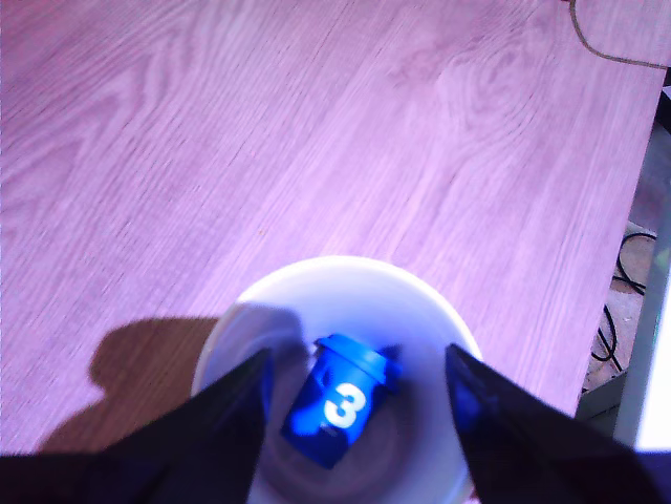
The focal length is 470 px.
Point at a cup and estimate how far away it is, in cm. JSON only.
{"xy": [350, 380], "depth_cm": 17.3}
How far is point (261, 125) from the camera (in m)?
0.266
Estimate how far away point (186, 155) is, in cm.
25.3
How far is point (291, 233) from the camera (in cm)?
23.8
